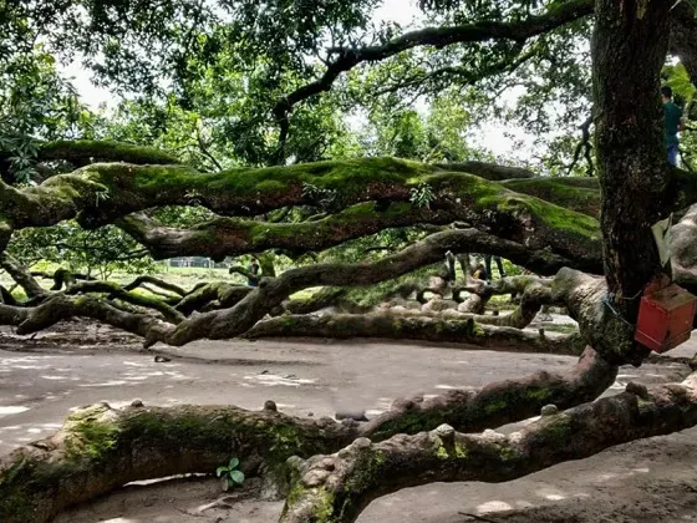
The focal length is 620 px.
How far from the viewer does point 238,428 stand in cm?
380

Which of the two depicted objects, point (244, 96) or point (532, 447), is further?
point (244, 96)

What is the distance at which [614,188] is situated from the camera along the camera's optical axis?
134 inches

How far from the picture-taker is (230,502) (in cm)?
353

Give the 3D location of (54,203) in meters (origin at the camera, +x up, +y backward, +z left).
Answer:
(0.50, -5.16, 2.54)

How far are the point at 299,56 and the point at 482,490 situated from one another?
5.74 m

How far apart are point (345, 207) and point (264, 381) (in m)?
2.66

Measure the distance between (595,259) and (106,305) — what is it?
7.94m

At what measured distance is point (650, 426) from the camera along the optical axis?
3853 millimetres

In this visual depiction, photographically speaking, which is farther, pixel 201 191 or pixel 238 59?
pixel 238 59

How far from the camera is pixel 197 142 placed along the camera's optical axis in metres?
13.3

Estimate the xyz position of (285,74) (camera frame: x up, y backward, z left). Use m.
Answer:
(2.63, -8.64, 0.89)

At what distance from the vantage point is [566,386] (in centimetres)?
455

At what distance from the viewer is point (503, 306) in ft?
62.3

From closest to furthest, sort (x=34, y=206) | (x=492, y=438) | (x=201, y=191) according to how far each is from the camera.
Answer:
1. (x=492, y=438)
2. (x=34, y=206)
3. (x=201, y=191)

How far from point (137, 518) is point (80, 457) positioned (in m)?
0.46

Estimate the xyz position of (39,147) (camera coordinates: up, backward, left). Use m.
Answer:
(1.25, -6.55, 3.39)

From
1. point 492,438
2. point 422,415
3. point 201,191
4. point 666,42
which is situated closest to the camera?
point 666,42

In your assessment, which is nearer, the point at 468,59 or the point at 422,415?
the point at 422,415

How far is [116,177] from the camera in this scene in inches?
242

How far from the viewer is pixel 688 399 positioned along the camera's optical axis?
408 cm

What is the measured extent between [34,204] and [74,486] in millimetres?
2731

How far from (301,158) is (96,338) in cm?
539
